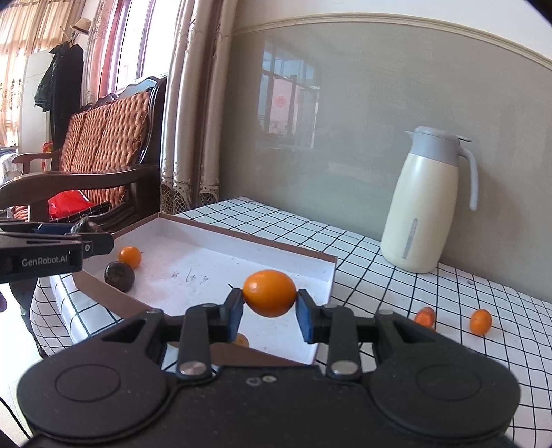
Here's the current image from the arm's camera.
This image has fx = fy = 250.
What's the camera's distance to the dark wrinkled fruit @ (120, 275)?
0.298 metres
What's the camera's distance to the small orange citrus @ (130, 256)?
0.345 metres
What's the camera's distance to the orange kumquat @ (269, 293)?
0.135 metres
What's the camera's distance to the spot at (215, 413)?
0.042 metres
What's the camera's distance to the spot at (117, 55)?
1.375 metres
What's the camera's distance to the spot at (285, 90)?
0.630 metres
